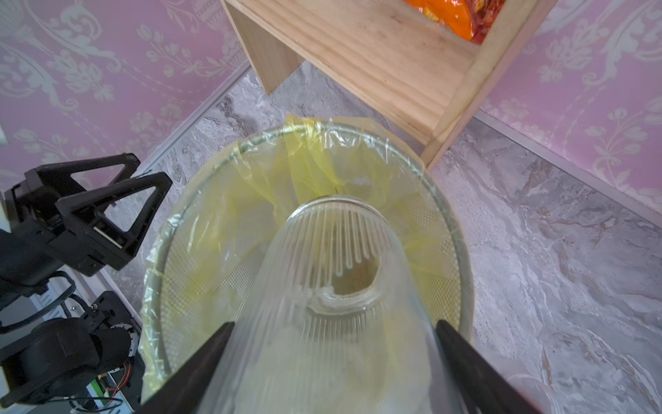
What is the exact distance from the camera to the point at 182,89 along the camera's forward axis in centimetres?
55.7

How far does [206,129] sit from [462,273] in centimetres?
57.3

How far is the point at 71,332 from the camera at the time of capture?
341mm

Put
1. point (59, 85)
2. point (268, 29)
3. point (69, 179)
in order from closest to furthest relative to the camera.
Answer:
point (69, 179)
point (268, 29)
point (59, 85)

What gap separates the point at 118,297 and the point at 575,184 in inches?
35.06

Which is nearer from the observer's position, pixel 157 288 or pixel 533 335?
pixel 157 288

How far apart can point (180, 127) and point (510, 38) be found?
0.690 metres

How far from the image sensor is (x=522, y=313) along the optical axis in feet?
1.256

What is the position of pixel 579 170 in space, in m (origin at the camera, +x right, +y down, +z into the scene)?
(0.473, -0.058, 0.441)

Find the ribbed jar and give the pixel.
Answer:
(322, 358)

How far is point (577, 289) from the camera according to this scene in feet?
1.265

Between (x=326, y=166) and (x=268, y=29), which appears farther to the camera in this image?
(x=268, y=29)

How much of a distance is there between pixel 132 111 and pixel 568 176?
895mm

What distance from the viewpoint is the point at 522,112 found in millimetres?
450

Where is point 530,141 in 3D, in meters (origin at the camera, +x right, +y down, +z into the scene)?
(0.397, -0.113, 0.462)

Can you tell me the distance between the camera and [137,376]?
1.298 feet

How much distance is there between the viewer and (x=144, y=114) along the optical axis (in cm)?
52.6

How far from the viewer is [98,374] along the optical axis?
365 millimetres
